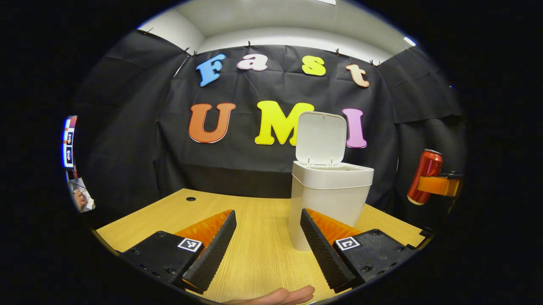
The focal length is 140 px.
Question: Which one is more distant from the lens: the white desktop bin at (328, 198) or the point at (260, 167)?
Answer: the point at (260, 167)

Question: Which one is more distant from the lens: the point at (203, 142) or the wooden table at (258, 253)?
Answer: the point at (203, 142)

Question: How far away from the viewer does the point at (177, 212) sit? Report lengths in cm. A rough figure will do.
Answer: approximately 41 centimetres

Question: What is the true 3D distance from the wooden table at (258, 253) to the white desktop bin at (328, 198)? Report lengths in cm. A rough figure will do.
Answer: approximately 25 centimetres

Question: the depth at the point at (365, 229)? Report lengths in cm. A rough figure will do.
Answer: approximately 33 centimetres

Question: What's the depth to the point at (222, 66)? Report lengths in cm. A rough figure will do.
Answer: approximately 73 centimetres

